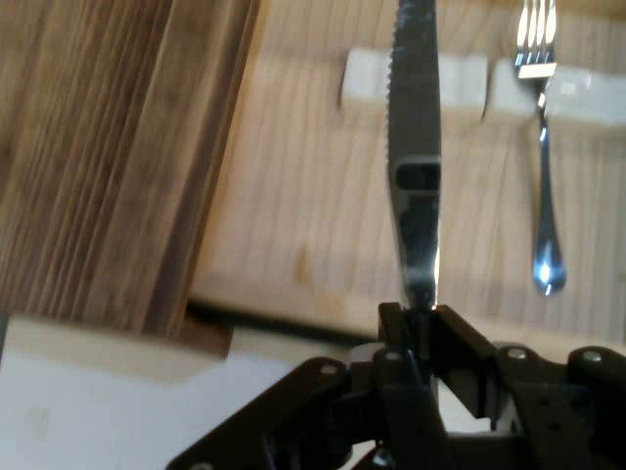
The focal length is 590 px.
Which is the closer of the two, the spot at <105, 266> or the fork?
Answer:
the spot at <105, 266>
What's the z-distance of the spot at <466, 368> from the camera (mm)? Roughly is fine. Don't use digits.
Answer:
one hundred fifty millimetres
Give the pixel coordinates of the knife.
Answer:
<416, 147>
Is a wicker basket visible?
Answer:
no
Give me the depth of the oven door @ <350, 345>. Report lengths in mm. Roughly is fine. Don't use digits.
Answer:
oven door not visible
